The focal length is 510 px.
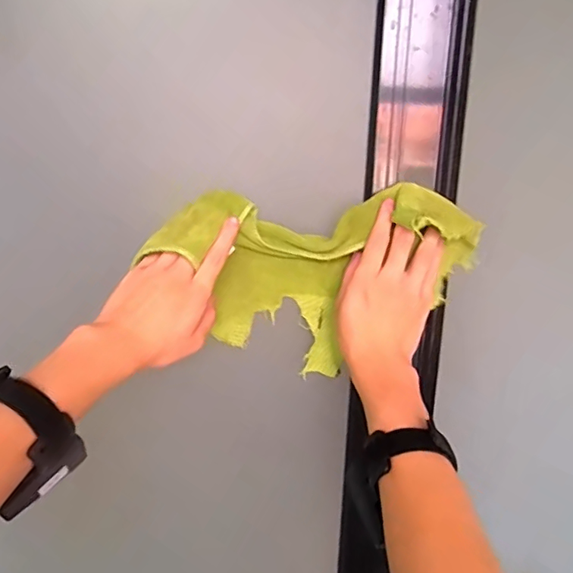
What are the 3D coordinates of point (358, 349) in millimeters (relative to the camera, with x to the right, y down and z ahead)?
(63, 55, 448)

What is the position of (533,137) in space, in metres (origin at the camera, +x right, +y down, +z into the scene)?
(0.383, -0.231, 0.796)

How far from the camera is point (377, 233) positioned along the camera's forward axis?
46.0cm

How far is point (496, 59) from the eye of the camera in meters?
0.822

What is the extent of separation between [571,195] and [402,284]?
1.461 feet

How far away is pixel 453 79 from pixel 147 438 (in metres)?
0.648

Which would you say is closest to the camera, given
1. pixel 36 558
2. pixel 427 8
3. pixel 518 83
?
pixel 427 8

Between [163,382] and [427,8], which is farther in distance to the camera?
[163,382]

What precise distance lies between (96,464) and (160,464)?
9.4 centimetres

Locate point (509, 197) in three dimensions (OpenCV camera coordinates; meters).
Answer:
(0.350, -0.140, 0.805)

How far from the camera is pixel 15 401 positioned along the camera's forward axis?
0.335m

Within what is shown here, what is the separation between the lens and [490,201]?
2.693ft

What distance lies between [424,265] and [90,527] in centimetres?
62.4

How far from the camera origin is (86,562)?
2.397 feet

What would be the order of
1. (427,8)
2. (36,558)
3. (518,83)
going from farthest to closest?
(518,83), (36,558), (427,8)

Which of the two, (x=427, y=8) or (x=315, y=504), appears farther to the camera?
(x=315, y=504)

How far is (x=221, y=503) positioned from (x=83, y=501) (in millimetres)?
205

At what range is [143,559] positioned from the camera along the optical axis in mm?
735

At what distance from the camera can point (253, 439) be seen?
782 millimetres

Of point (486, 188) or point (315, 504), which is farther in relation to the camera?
point (486, 188)

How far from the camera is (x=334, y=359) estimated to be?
511mm

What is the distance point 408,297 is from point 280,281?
12.2 centimetres

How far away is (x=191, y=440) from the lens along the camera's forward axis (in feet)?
2.601
